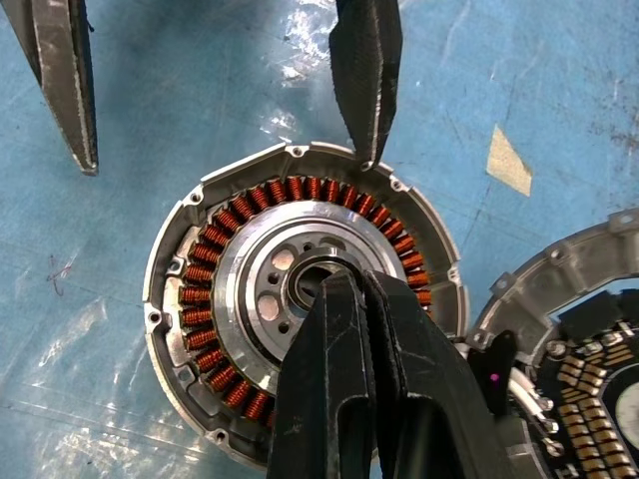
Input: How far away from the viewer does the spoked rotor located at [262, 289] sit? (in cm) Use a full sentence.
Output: In camera coordinates, the spoked rotor located at [262, 289] has a depth of 10.9 centimeters.
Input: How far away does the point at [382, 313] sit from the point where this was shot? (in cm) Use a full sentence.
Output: From the lens, the point at [382, 313] is about 7.5 centimeters away.
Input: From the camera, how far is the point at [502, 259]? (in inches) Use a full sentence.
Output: The range from the camera to the point at [502, 259] is 6.5 inches.
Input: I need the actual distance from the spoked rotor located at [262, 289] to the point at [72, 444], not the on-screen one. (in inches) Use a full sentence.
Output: distance from the spoked rotor located at [262, 289] to the point at [72, 444] is roughly 3.0 inches
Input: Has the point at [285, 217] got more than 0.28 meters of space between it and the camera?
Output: No.
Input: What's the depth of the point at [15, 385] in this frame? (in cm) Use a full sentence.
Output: The camera sees the point at [15, 385] at a depth of 11.7 centimeters.
